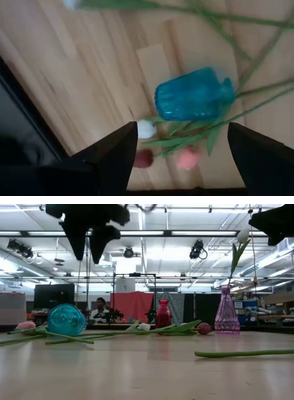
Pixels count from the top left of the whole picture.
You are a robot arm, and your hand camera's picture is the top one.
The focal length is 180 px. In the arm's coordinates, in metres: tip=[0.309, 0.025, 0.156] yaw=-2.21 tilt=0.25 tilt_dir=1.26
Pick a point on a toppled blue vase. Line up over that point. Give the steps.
Toppled blue vase: at (193, 94)
Going straight down, the gripper lands at: (203, 68)
Error right in the image: about -0.009 m
Error up in the image: about -0.027 m
Image right, in the arm's axes = (cos(yaw), sin(yaw)) = (cos(-2.21), sin(-2.21)) = (-0.597, -0.803)
Image up, in the arm's axes = (-sin(yaw), cos(yaw)) = (0.803, -0.597)
Move = error right * image right + error up * image up = -0.009 * (-0.597, -0.803) + (-0.027) * (0.803, -0.597) = (-0.016, 0.023) m
New position = tip + move = (0.309, 0.025) + (-0.016, 0.023) = (0.293, 0.048) m
Distance to move = sqrt((-0.016)^2 + 0.023^2) = 0.028 m
Lined up to begin with (within 0.02 m)? 0.028 >= 0.02, so no
